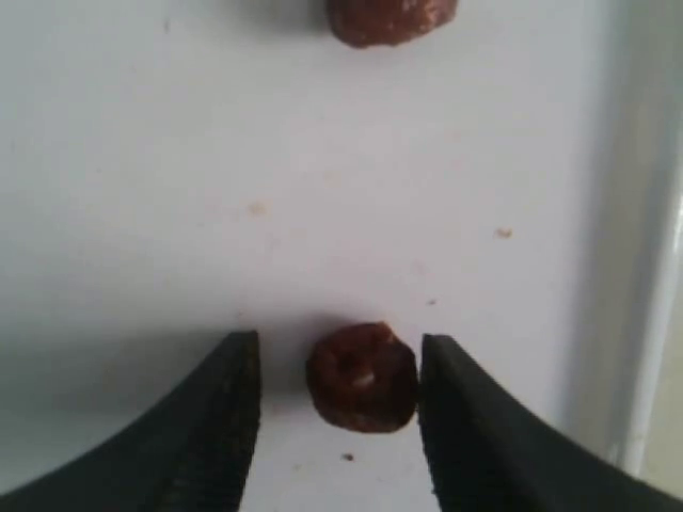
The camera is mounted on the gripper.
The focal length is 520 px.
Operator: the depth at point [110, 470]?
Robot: 6.6 centimetres
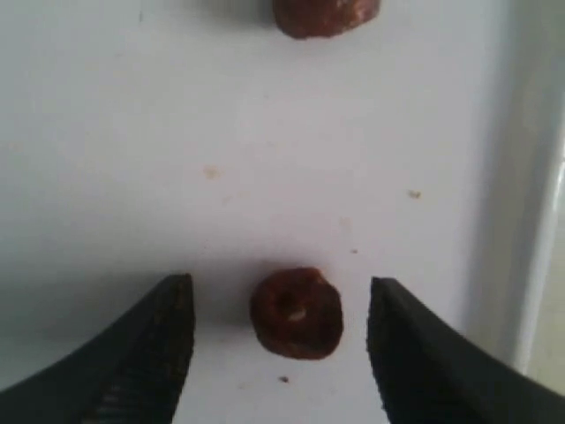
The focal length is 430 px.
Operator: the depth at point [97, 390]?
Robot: 6.5 centimetres
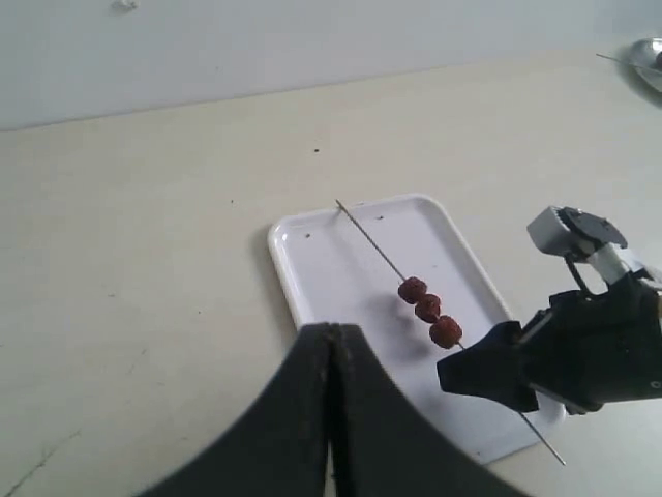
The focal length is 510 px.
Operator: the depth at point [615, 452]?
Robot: 41.2 centimetres
